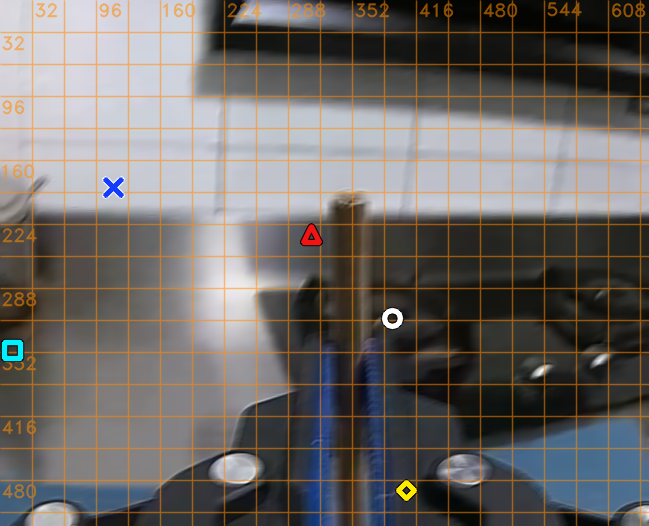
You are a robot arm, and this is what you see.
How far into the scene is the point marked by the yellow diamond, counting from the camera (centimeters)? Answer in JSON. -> {"value_cm": 8.0}
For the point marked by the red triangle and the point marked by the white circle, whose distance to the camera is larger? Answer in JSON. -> {"value": "point marked by the red triangle"}
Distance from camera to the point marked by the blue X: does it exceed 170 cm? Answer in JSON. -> {"value": false}
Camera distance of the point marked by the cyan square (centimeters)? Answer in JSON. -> {"value_cm": 71.8}
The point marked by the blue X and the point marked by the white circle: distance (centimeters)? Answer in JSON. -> {"value_cm": 48.4}
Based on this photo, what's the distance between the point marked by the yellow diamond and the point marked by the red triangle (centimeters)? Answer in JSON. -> {"value_cm": 93.4}
